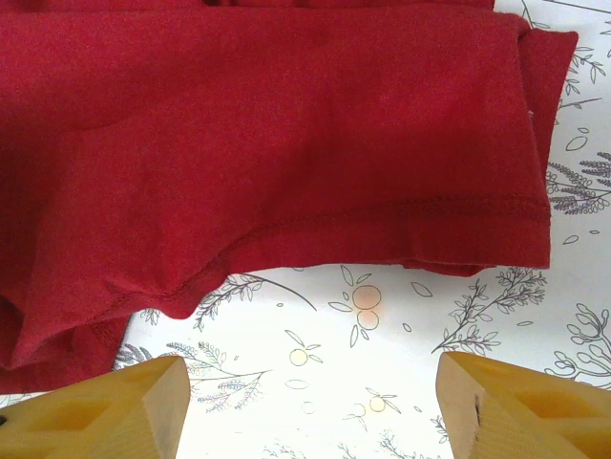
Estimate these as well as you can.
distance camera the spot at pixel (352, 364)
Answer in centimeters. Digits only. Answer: 16.7
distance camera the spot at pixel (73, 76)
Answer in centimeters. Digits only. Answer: 19.8
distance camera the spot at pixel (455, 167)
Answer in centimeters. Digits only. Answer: 13.8
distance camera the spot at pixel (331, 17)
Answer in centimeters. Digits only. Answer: 16.2
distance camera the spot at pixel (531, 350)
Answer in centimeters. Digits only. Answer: 15.0
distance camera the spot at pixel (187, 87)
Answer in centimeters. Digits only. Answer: 18.4
